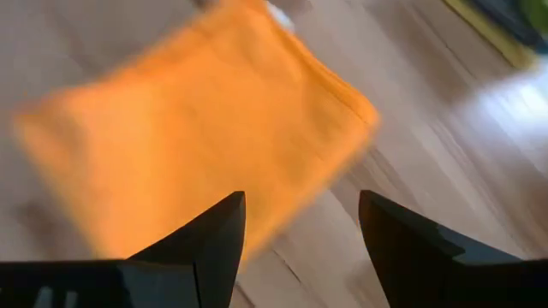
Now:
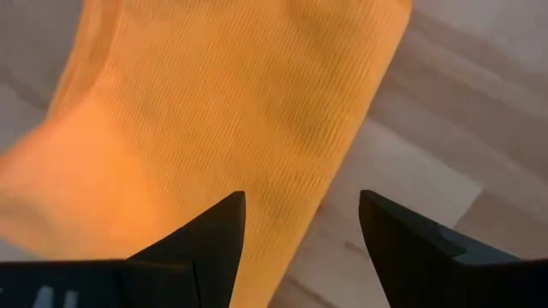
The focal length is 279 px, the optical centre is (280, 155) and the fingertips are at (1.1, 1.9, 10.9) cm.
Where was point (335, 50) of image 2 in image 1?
[327, 135]
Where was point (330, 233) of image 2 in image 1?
[274, 251]
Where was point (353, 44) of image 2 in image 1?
[336, 137]
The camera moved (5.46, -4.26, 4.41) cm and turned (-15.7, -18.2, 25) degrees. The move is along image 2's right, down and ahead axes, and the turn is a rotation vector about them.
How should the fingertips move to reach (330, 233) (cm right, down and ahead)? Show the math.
Match in image 1: (274, 251)
Lens distortion: small
Without the rotation = (274, 251) rotated by (15.7, 18.2, -25) degrees = (387, 150)
Parallax in y = 150 - 233 = -83 px
Pixels from centre = 150 - 155 = -5 px
Depth = (focal length × move down - pixels from centre × move ahead) / parallax = (279 × (-4.26) - (-5) × 4.41) / (-83) = (-1188.54 - (-22.05)) / (-83) = -1166.49 / (-83) = 14.1 cm
Right of the camera = (x - centre x) × depth / focal length = (330 - 280) × 14.1 / 279 = 2.5 cm
Down from the camera = (y - centre y) × depth / focal length = (233 - 155) × 14.1 / 279 = 3.9 cm
From the fingertips = (right, down, depth) - fingertips = (2.5, 3.9, 14.1) - (1.1, 1.9, 10.9) = (1.4, 2.0, 3.2) cm
Between the fingers? no
